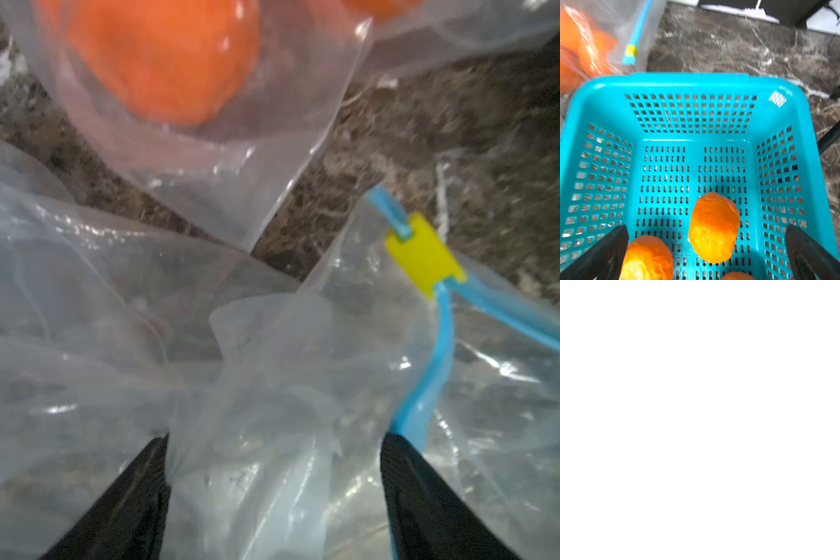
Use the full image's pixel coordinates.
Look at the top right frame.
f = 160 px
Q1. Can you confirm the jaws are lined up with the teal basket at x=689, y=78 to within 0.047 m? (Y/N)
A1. N

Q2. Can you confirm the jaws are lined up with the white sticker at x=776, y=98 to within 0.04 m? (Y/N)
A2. N

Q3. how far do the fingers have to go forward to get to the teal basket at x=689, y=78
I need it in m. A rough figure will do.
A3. 0.13 m

